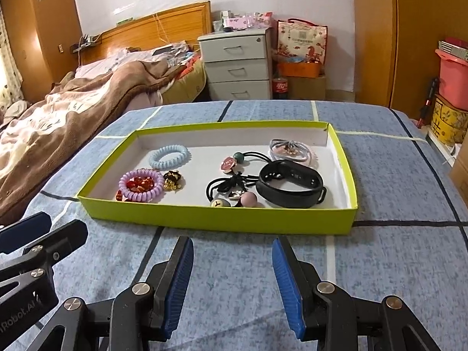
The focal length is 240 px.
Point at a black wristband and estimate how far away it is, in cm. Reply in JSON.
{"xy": [278, 169], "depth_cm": 24.0}
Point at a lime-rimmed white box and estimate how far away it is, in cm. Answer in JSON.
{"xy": [184, 207], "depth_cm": 19.1}
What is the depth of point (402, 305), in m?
0.060
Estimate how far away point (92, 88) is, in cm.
122.6
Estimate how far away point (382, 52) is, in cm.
80.3
